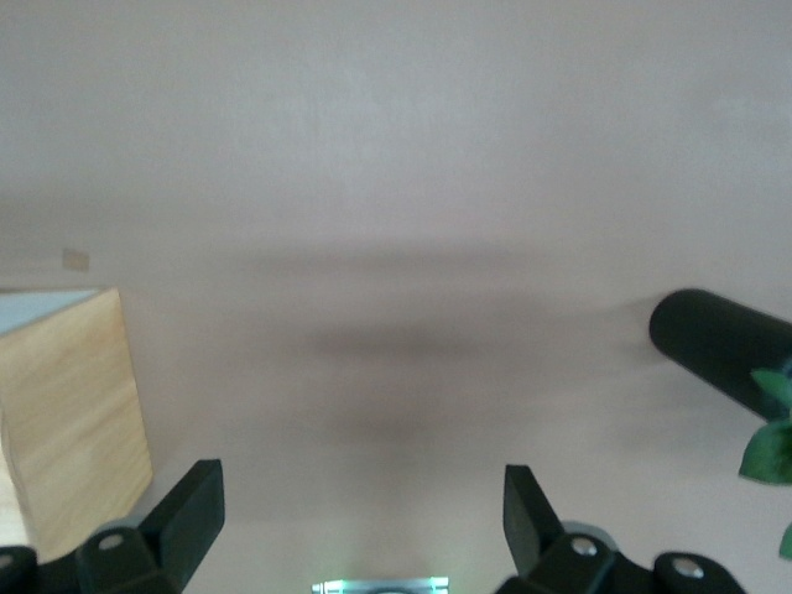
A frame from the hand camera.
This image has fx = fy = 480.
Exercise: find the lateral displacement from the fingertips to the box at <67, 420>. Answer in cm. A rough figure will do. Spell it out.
left thirty centimetres
